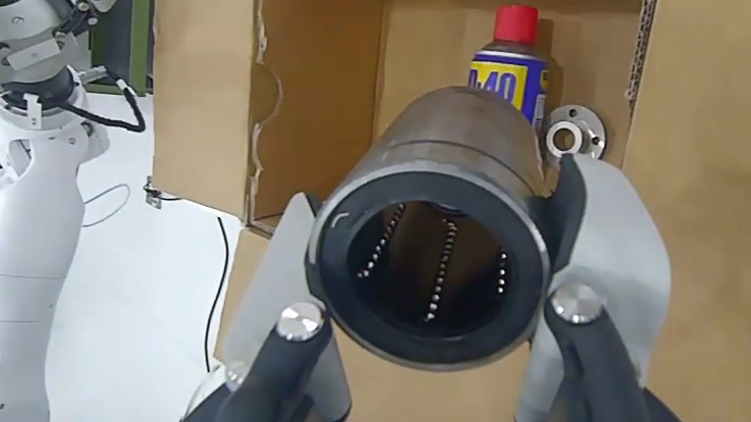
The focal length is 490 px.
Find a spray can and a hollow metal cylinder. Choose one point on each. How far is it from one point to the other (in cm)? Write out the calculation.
Spray can: pixel (507, 67), depth ≈ 36.7 cm
Hollow metal cylinder: pixel (430, 262), depth ≈ 12.8 cm
Difference in the image plane ≈ 12.7 cm
Depth difference = 36.7 - 12.8 = 23.9 cm
Distance = sqrt(difference in the image plane^2 + depth difference^2) = sqrt(12.7^2 + 23.9^2) = 27.1 cm
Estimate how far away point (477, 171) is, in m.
0.10
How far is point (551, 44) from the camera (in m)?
0.41
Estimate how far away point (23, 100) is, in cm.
42.7
